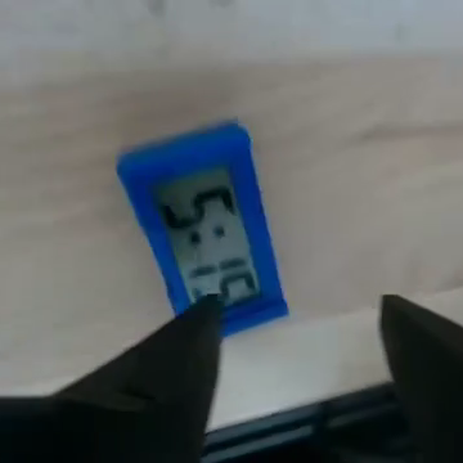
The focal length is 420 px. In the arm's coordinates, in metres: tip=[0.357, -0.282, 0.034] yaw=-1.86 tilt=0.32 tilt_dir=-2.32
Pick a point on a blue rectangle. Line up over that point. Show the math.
Blue rectangle: pixel (201, 225)
Where the gripper would land: (279, 274)
Error right in the image ≈ -0.022 m
Error up in the image ≈ 0.018 m
Image right, in the arm's axes = (cos(yaw), sin(yaw)) = (cos(-1.86), sin(-1.86)) = (-0.285, -0.958)
Image up, in the arm's axes = (-sin(yaw), cos(yaw)) = (0.958, -0.285)
Move = error right · image right + error up · image up = -0.022 · (-0.285, -0.958) + 0.018 · (0.958, -0.285) = (0.024, 0.016) m
Goal = tip + move = (0.357, -0.282) + (0.024, 0.016) = (0.381, -0.266) m
Distance to move = √(0.024² + 0.016²) = 0.029 m
Lined up to begin with (within 0.02 m)? 0.029 ≥ 0.02, so no
